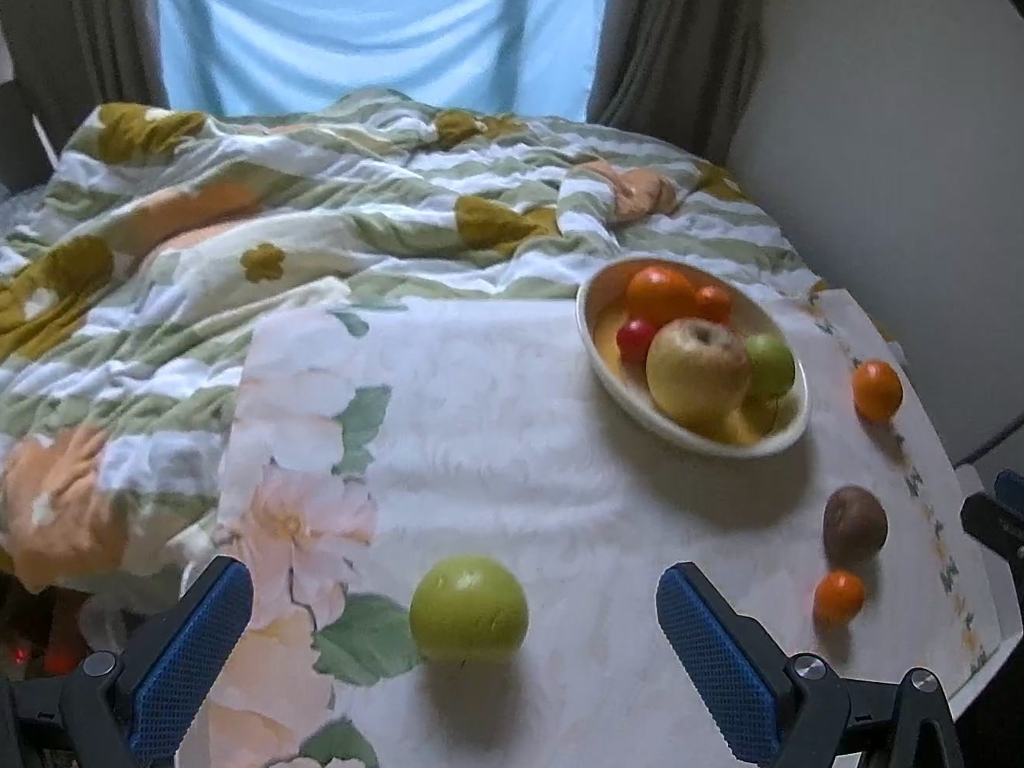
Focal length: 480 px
The estimated distance from the large yellow apple at (697, 373) to the rumpled green-striped floral duvet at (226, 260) is 623 mm.
Along the camera's viewing axis, the large yellow apple at (697, 373) is 263 mm out.
From the image, the width of the green apple at (469, 609) is estimated at 52 mm.
The distance from the camera to the brown kiwi comes out to 236 mm.
Between the green apple at (469, 609) and the white floral cloth, the greater distance from the camera belongs to the white floral cloth.
The photo places the rumpled green-striped floral duvet at a depth of 608 mm.
